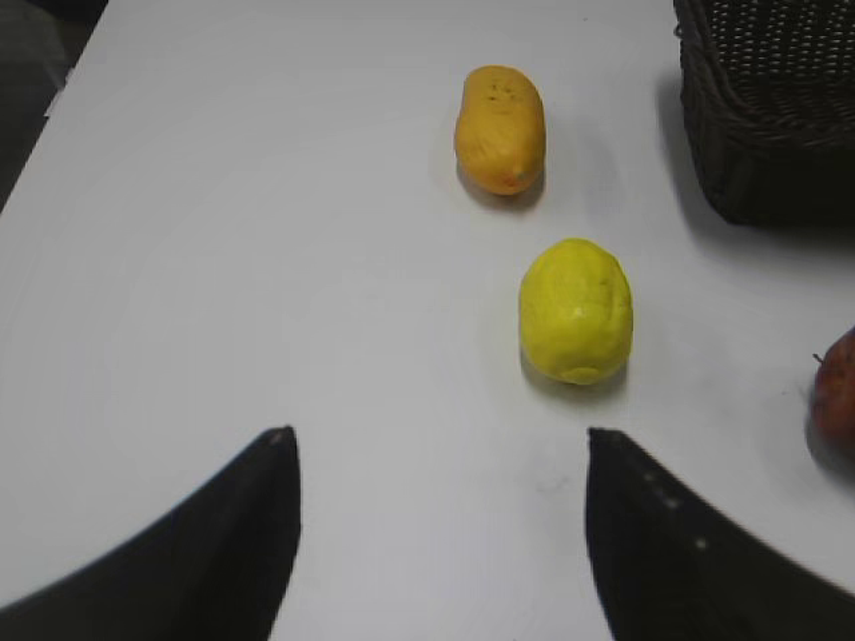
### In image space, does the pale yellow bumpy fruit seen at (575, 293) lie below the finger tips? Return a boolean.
false

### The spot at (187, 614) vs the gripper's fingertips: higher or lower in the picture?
lower

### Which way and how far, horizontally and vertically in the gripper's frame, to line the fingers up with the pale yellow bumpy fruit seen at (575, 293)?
67 mm to the right, then 37 mm down

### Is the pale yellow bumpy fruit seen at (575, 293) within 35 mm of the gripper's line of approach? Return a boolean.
false

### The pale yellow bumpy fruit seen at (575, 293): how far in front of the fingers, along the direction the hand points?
192 mm

